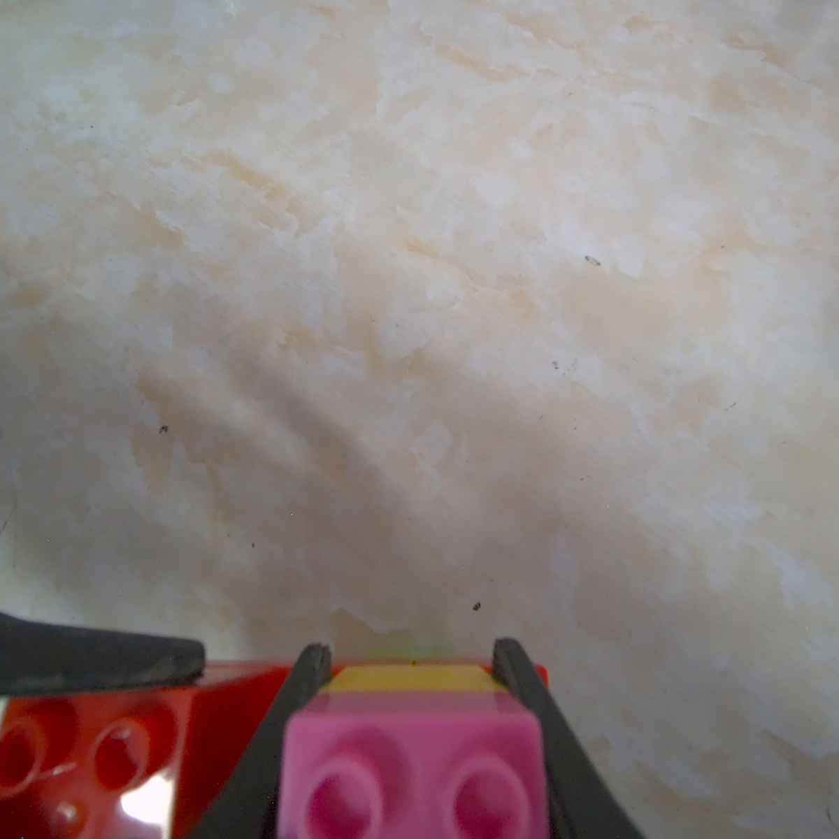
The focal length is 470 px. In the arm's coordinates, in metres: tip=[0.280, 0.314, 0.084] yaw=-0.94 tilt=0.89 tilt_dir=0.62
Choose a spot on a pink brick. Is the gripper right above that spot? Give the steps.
Pink brick: at (414, 770)
Going straight down, the gripper lands at: (416, 672)
Error right in the picture ≈ -0.001 m
Error up in the picture ≈ -0.007 m
Picture right, in the arm's axes = (cos(yaw), sin(yaw)) = (cos(-0.94), sin(-0.94)) = (0.590, -0.808)
Picture up, in the arm's axes = (-sin(yaw), cos(yaw)) = (0.808, 0.590)
Move = error right × picture right + error up × picture up = -0.001 × (0.590, -0.808) + (-0.007) × (0.808, 0.590) = (-0.006, -0.003) m
Target = tip + move = (0.280, 0.314) + (-0.006, -0.003) = (0.274, 0.311) m
Distance to move = √((-0.006)² + (-0.003)²) = 0.007 m
Lined up (within 0.02 m)? 0.007 < 0.02, so yes
